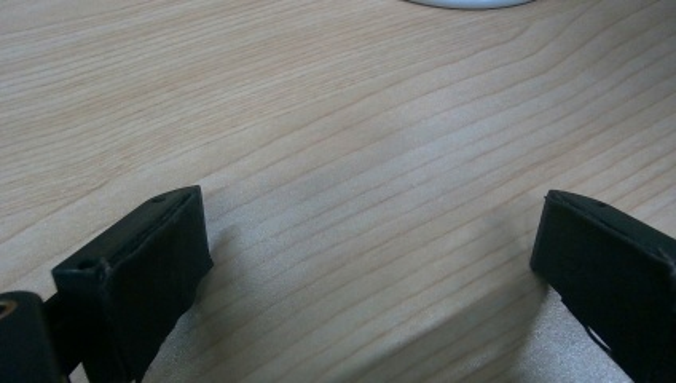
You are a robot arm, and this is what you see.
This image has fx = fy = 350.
<question>In this image, is the point at (279, 308) over 5.3 centimeters away from the camera?
A: No B: Yes</question>
<answer>B</answer>
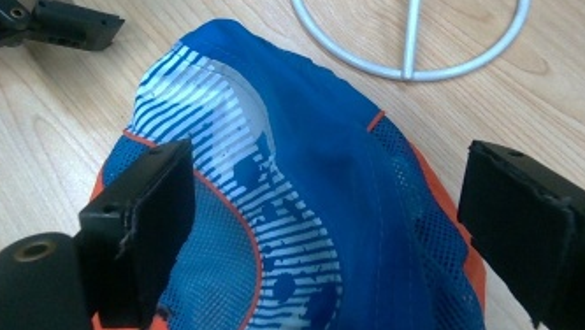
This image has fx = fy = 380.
<question>In this image, is the point at (543, 262) over 10 centimeters away from the camera?
A: Yes B: No</question>
<answer>B</answer>
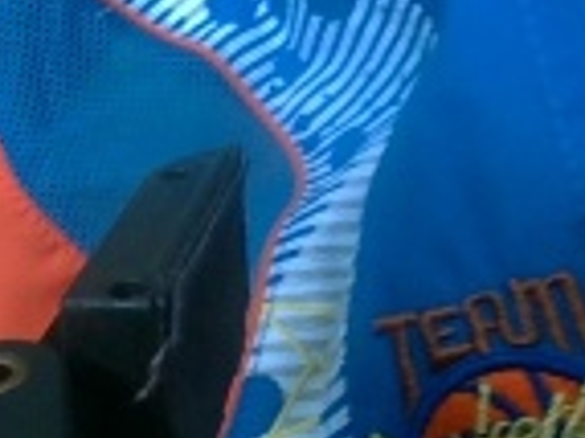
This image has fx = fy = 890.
<question>In this image, is the point at (194, 403) over 20 centimeters away from the camera?
A: No B: Yes</question>
<answer>A</answer>
